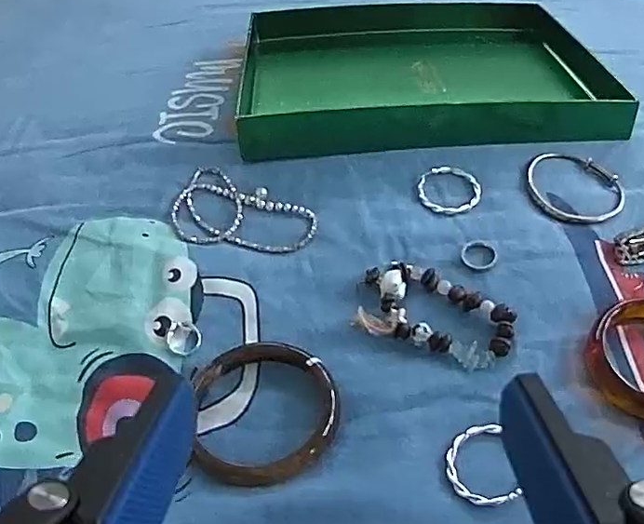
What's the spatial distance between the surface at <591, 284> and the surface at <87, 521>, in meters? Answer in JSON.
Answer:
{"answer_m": 0.292}
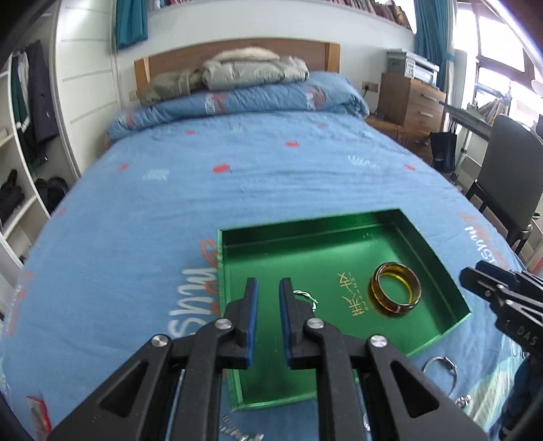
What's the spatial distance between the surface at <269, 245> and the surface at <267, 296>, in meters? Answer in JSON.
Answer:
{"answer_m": 0.080}
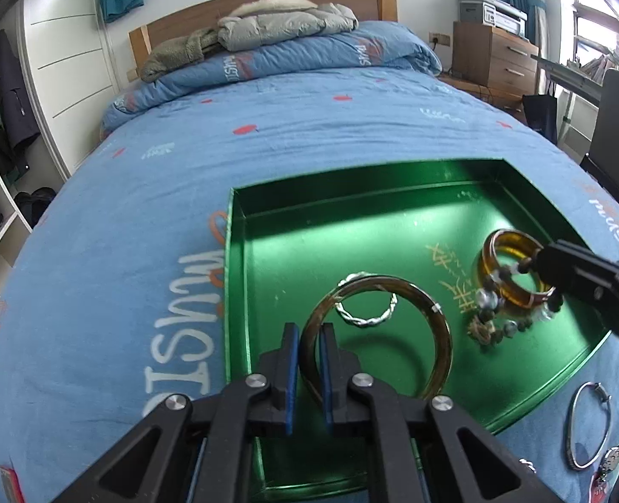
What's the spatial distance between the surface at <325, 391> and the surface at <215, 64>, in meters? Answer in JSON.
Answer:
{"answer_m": 1.143}
